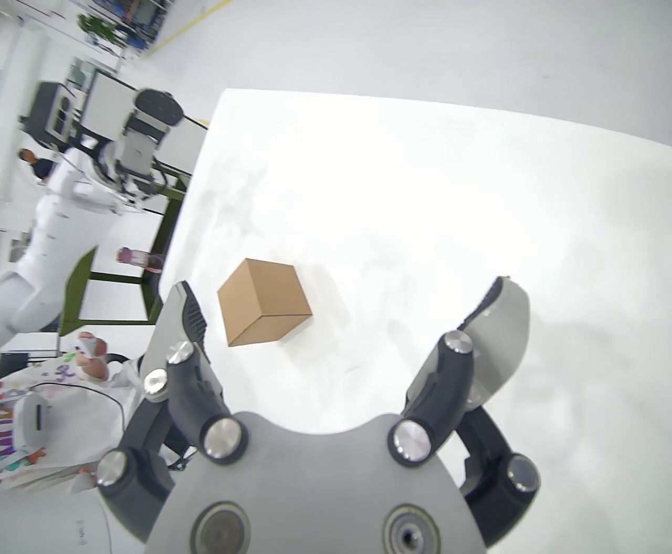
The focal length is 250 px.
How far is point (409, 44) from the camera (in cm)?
103.3
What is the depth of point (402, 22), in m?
1.070
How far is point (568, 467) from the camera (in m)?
0.153
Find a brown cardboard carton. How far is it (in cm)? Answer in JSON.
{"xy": [262, 299], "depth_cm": 29.2}
